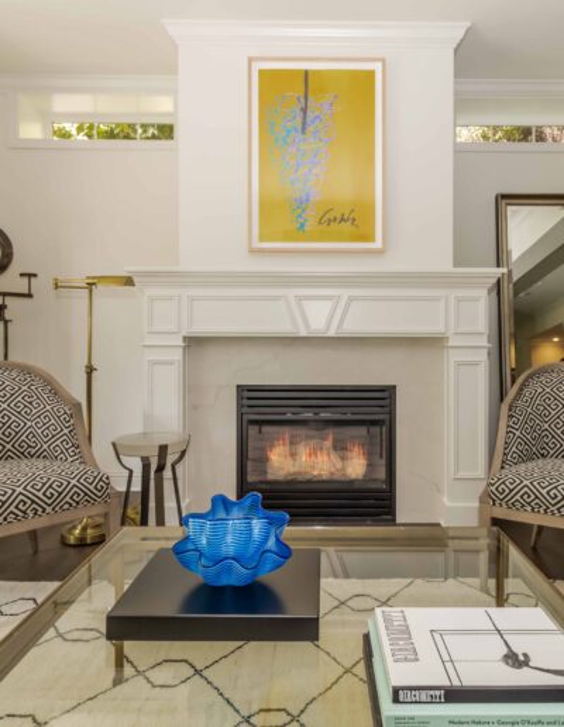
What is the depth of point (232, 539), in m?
1.093
